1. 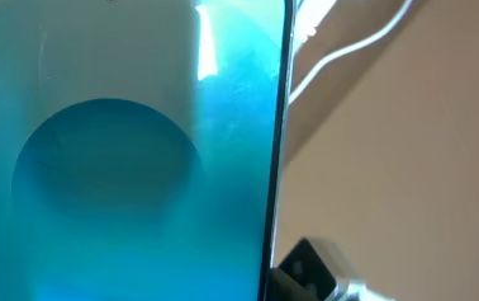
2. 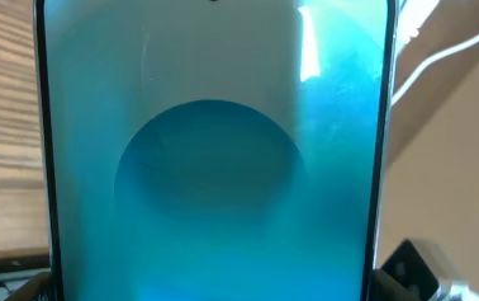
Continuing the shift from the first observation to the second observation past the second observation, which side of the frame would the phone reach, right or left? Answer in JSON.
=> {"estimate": "right"}
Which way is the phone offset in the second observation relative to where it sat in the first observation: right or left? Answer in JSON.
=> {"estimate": "right"}
